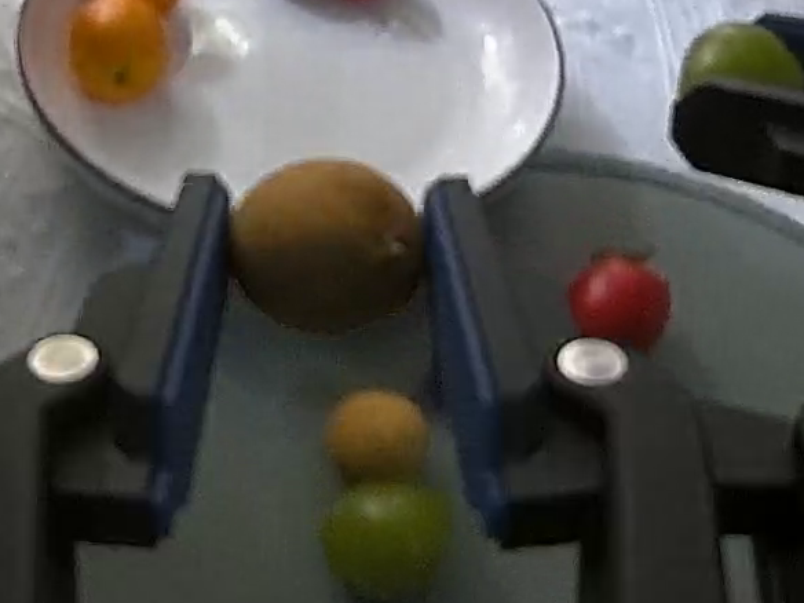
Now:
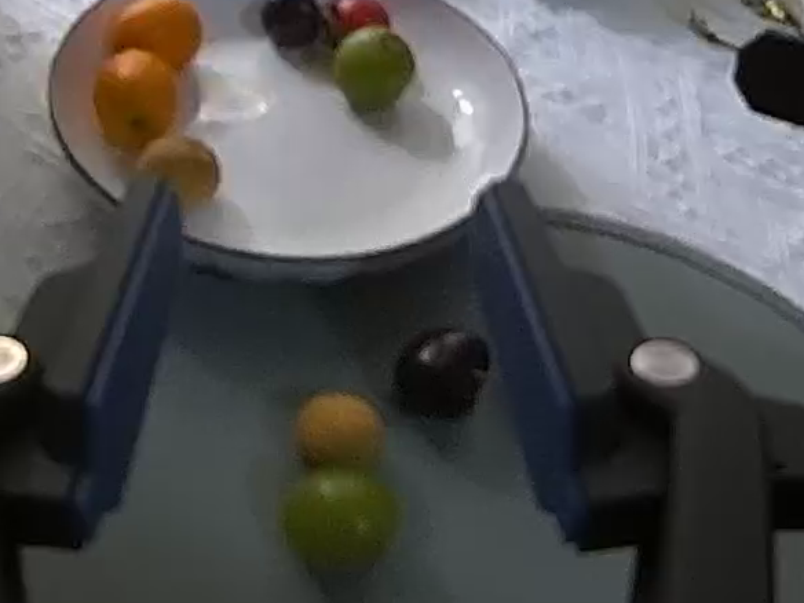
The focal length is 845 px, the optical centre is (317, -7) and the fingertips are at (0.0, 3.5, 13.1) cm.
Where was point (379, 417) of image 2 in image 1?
[422, 418]
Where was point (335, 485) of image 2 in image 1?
[382, 503]
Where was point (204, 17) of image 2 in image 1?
out of view
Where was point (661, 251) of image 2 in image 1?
[706, 198]
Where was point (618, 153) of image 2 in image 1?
[652, 86]
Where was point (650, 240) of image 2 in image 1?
[694, 186]
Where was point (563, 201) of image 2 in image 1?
[599, 145]
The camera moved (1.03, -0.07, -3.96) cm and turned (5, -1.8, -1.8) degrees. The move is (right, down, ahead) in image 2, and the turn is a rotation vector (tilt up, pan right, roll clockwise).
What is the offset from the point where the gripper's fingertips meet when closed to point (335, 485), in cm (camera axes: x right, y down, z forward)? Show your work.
In image 1: (382, 503)
Lens distortion: large, but it has little effect on this depth
Without the rotation = (382, 503) rotated by (-5, 1.8, 1.8) degrees = (395, 613)
Parallax in y = 613 - 485 = 128 px
Pixels from centre = 613 - (-7) = 620 px
Depth = (focal length * move down - pixels from centre * move ahead) / parallax = (845 * (-0.07) - 620 * (-3.96)) / 128 = (-59.15 - (-2455.2)) / 128 = 2396.05 / 128 = 18.7 cm
Right of the camera: about 0.5 cm
Down from the camera: about 12.4 cm
From the fingertips = (right, down, depth) - fingertips = (0.5, 12.4, 18.7) - (0.0, 3.5, 13.1) = (0.5, 8.9, 5.6) cm
Between the fingers? no
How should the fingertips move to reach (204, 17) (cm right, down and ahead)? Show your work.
In image 1: out of view, so can't triangulate
Estimated depth: about 36.7 cm
Right of the camera = (x - centre x) * depth / focal length = (204 - 317) * 36.7 / 845 = -4.9 cm
Down from the camera = (y - centre y) * depth / focal length = (17 - (-7)) * 36.7 / 845 = 1.0 cm
From the fingertips = (right, down, depth) - fingertips = (-4.9, 1.0, 36.7) - (0.0, 3.5, 13.1) = (-4.9, -2.5, 23.6) cm
Between the fingers? no
